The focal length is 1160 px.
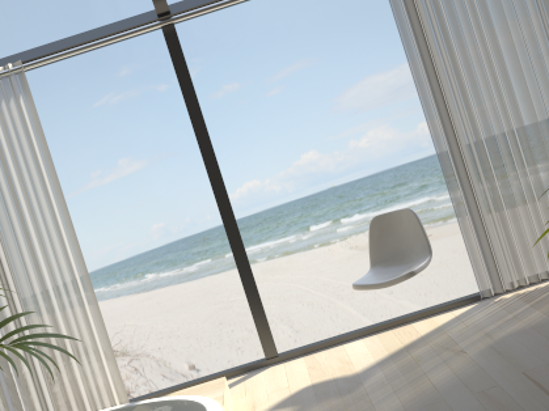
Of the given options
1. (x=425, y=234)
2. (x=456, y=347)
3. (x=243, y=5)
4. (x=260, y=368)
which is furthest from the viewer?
(x=243, y=5)

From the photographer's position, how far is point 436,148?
6.61m

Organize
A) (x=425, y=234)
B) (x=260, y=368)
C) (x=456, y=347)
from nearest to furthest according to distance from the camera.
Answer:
(x=456, y=347)
(x=425, y=234)
(x=260, y=368)

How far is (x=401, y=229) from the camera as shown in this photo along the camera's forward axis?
6.40 meters

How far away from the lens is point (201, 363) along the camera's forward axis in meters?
17.0

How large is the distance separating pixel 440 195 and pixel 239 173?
2926 millimetres

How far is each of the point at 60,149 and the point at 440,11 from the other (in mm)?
10760

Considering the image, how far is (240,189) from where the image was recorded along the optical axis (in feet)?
55.6

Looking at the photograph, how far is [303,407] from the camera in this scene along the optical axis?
5588mm

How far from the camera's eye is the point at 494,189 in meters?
6.61

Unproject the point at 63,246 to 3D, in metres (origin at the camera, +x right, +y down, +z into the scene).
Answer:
(-1.20, 0.24, 6.57)

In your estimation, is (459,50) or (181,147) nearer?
(459,50)

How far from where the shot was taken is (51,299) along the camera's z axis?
21.5ft

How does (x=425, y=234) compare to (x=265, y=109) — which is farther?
(x=265, y=109)

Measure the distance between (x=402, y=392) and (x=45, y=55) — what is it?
9.28 feet

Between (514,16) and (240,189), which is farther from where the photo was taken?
(240,189)

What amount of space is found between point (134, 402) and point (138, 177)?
10857mm

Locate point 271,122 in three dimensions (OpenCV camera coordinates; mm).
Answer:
(-41, -1216, 16909)

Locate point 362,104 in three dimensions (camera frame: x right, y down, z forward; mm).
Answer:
(1265, -1473, 16841)

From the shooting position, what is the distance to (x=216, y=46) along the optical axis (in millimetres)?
16804

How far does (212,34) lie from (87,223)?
3.29 m

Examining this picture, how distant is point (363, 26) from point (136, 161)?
381 cm

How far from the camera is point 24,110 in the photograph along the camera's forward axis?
21.3 feet
